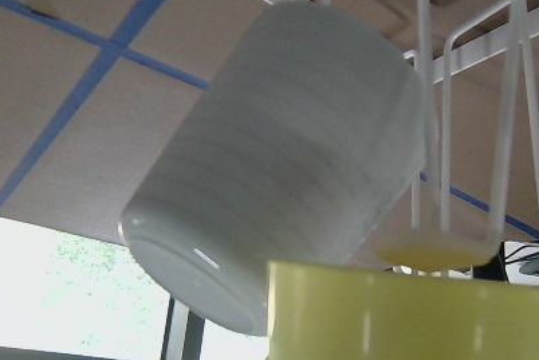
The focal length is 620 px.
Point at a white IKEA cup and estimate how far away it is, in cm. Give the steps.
Pixel: (298, 148)
Edge pixels: (187, 304), (380, 34)
Size in the image = √((380 − 187)² + (304 − 34)²) = 332 px
True size ≈ 9.7 cm
Depth = focal length × true size / size in the image = 620 × 9.7 / 332 = 18.1 cm
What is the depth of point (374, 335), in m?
0.096
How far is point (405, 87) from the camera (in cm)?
18.5
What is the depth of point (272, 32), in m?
0.182
